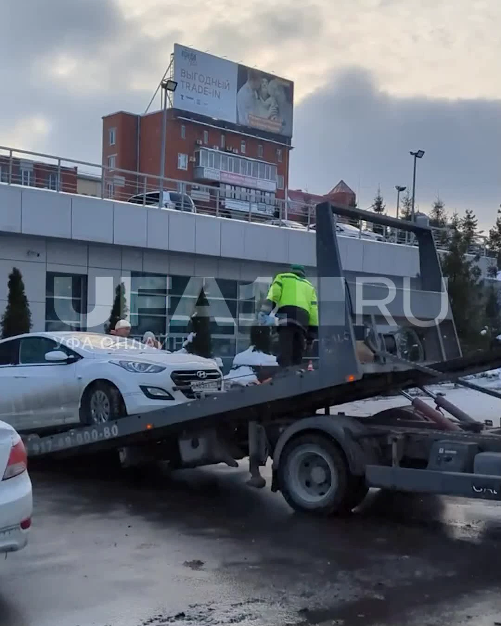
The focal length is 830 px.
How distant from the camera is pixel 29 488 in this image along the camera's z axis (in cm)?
534

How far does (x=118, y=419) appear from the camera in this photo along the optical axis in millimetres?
8547

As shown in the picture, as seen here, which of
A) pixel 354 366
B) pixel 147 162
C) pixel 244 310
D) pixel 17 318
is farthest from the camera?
pixel 147 162

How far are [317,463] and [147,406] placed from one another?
2.43m

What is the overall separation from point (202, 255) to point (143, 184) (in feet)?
8.65

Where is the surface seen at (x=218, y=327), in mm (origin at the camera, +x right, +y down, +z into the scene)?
(-958, 420, 24703)

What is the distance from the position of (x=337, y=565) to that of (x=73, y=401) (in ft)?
15.5

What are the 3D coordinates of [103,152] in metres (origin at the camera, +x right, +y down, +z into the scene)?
(-12.53, -13.72, 71.00)

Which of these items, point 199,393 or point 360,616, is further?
point 199,393

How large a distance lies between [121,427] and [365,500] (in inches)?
104

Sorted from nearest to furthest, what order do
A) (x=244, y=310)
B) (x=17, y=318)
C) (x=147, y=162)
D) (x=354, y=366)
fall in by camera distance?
(x=354, y=366), (x=17, y=318), (x=244, y=310), (x=147, y=162)

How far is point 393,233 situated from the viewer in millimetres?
25656

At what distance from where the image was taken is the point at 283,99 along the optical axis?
75625 millimetres

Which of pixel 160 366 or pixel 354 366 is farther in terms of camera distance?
pixel 160 366

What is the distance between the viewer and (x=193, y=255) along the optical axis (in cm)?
2427

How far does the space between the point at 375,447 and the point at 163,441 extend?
238 centimetres

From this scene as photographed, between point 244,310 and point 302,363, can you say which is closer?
point 302,363

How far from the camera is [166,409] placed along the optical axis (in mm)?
8234

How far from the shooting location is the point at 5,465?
16.9 feet

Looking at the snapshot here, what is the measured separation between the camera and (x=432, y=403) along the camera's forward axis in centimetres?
891

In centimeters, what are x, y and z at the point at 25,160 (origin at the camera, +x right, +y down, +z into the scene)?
(-551, -374, 2036)

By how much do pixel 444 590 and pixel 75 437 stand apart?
4.64 m

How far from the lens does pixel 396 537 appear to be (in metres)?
6.98
